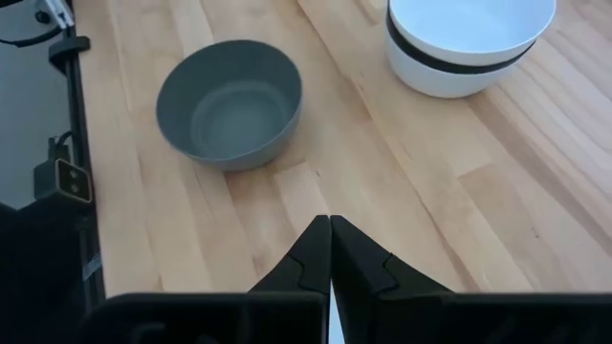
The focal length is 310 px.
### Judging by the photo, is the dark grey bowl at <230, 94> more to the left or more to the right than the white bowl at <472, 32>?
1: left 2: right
1: left

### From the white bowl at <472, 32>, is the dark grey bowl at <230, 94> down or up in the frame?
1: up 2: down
2: down

